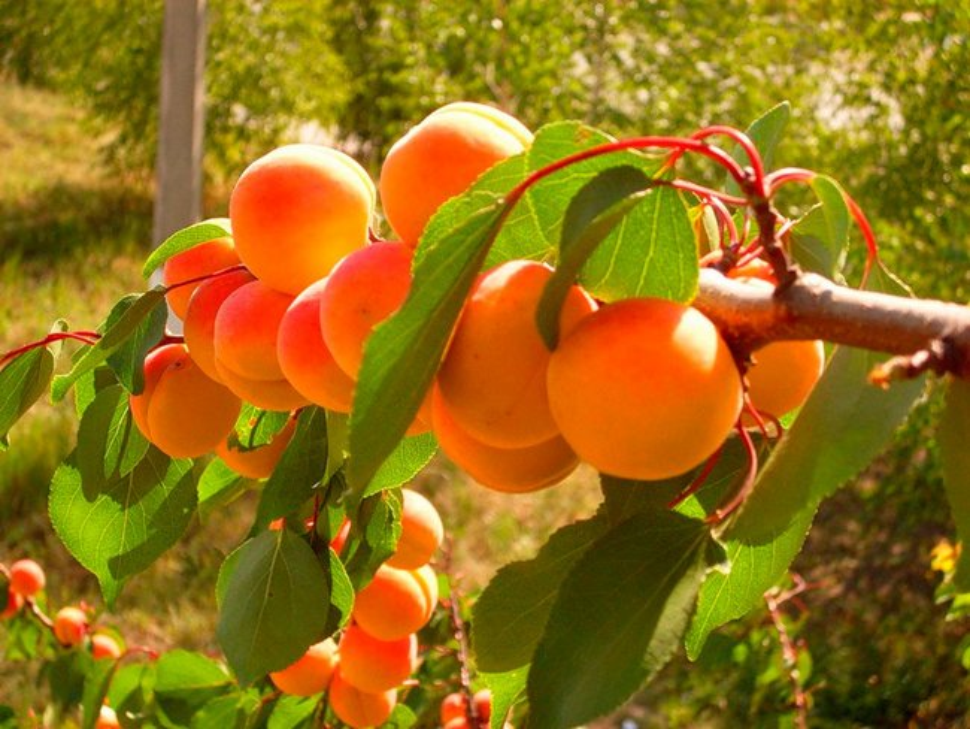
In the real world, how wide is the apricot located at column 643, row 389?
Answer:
around 4.3 centimetres
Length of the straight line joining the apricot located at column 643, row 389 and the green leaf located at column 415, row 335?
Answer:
around 5.6 centimetres
